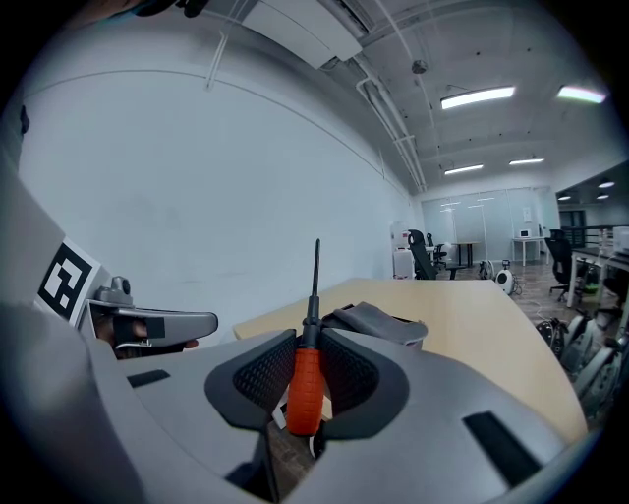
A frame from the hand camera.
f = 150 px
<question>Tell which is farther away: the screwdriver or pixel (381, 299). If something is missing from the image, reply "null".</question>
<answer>Pixel (381, 299)</answer>
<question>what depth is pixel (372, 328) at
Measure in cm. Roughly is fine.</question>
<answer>31 cm</answer>
